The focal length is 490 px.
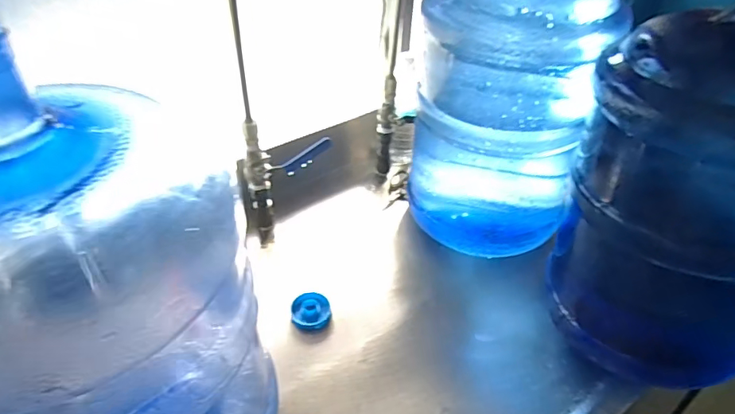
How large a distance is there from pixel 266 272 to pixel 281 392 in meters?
0.208

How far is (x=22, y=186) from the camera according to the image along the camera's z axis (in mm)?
276

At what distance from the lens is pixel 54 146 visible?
0.298 metres

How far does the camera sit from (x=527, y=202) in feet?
2.154

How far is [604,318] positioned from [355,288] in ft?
1.092

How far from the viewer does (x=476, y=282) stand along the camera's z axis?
28.26 inches

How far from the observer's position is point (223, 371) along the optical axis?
0.364m

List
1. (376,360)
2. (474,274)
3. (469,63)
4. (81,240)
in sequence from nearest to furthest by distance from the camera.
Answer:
(81,240) → (469,63) → (376,360) → (474,274)

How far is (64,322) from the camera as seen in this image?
0.250 m

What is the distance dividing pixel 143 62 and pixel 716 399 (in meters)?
1.705

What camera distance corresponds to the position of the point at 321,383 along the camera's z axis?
1.949 feet

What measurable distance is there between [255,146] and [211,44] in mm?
170

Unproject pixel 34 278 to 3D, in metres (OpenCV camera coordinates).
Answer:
(-0.166, 0.036, 0.242)

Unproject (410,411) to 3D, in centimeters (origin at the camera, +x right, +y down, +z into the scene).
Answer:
(5.1, 23.9, 56.7)

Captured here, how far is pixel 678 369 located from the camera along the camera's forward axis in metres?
0.557

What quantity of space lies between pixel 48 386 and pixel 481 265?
0.587 m

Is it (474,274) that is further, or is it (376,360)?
(474,274)

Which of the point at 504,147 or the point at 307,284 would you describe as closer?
the point at 504,147

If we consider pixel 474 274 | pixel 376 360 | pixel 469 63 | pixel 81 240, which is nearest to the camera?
pixel 81 240

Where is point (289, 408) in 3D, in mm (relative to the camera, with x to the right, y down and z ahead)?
(-93, 238, 574)

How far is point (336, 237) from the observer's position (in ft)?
2.668

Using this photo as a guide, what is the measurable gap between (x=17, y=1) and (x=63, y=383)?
1.704 ft

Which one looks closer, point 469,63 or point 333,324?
point 469,63
